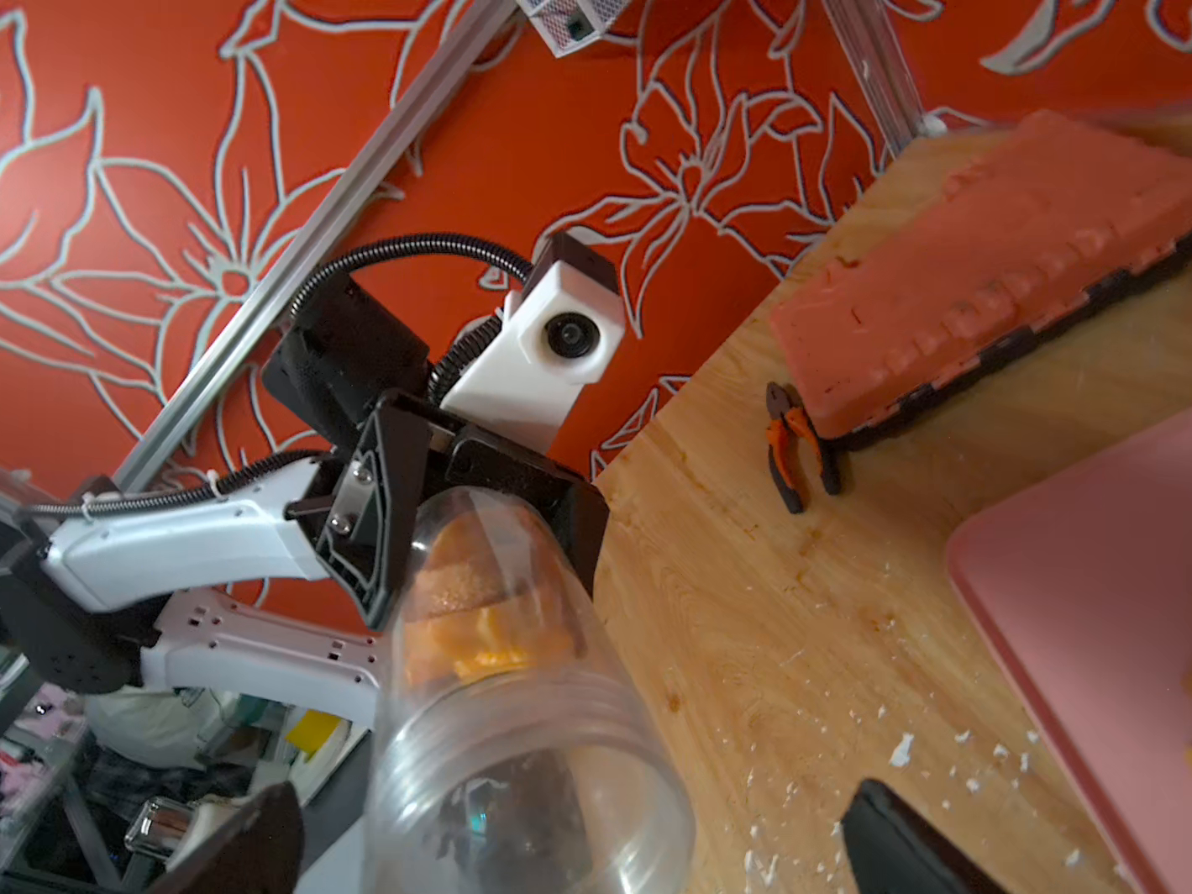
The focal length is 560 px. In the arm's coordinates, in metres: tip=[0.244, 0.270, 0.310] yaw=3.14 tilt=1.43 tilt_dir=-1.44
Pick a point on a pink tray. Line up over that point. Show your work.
Pink tray: pixel (1087, 569)
Going straight down, the gripper lands at: (654, 858)
Gap right in the image ≈ 0.133 m
Gap up in the image ≈ 0.185 m
Image right, in the arm's axes = (cos(yaw), sin(yaw)) = (cos(3.14), sin(3.14)) = (-1.000, 0.002)
Image up, in the arm's axes = (-sin(yaw), cos(yaw)) = (-0.002, -1.000)
Move = gap right * image right + gap up * image up = 0.133 * (-1.000, 0.002) + 0.185 * (-0.002, -1.000) = (-0.133, -0.185) m
Goal = tip + move = (0.244, 0.270) + (-0.133, -0.185) = (0.111, 0.085) m
Distance to move = sqrt((-0.133)^2 + (-0.185)^2) = 0.228 m
Lined up already (within 0.02 m)? 0.228 >= 0.02, so no
